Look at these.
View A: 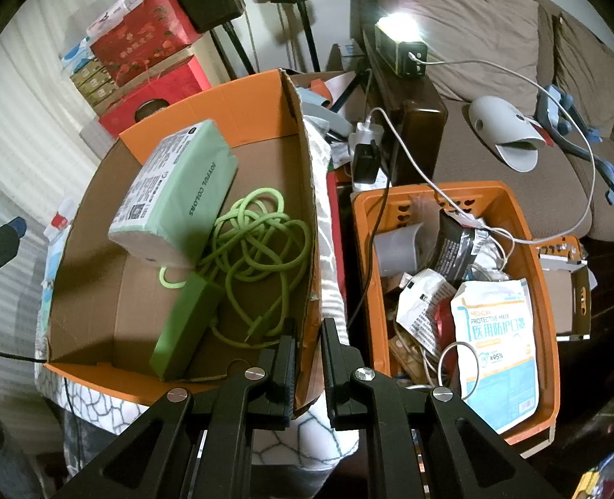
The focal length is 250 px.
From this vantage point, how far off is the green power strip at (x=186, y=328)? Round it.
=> 7 inches.
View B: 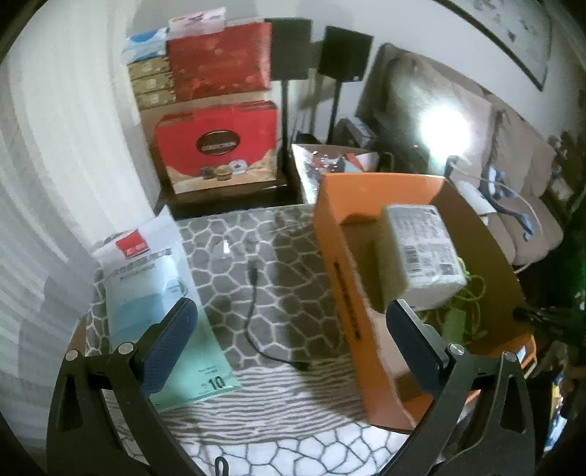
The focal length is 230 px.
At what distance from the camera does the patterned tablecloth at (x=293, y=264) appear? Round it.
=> 12 inches.
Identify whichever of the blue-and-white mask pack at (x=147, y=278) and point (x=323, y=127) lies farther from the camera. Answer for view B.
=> Point (x=323, y=127).
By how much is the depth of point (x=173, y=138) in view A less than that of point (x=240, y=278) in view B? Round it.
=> 3 inches.
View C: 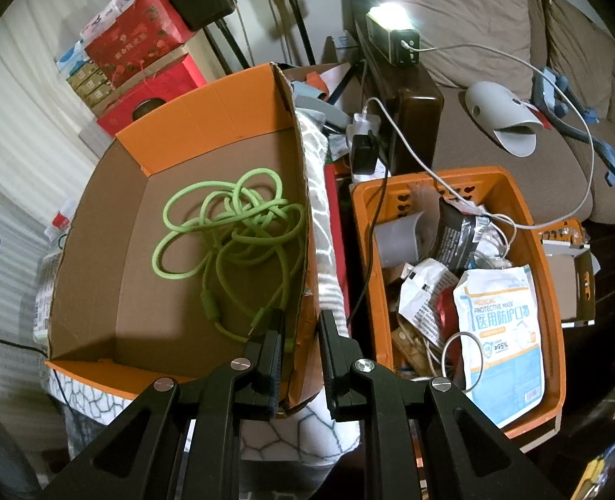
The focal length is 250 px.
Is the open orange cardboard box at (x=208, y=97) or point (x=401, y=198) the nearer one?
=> The open orange cardboard box at (x=208, y=97).
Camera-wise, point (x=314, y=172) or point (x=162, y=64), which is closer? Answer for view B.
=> Point (x=162, y=64).
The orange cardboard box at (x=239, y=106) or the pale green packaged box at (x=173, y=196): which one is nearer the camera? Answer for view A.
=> The pale green packaged box.
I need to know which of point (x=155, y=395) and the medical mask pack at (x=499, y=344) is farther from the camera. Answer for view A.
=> The medical mask pack at (x=499, y=344).
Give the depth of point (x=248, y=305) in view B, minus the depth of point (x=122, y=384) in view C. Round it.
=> 6 inches.
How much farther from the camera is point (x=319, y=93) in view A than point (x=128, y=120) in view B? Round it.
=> 6 inches.
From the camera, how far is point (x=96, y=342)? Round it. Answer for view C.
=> 7 inches.
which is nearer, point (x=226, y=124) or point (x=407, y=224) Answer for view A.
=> Point (x=226, y=124).
